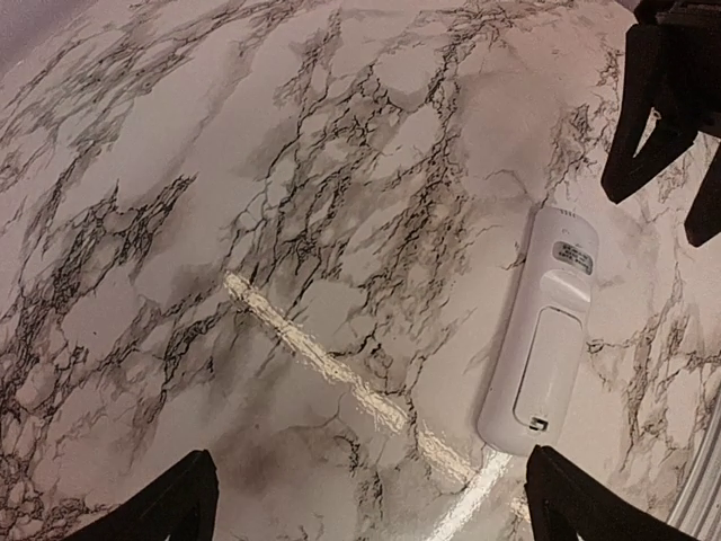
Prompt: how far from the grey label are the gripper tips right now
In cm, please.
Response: 16.1 cm away.

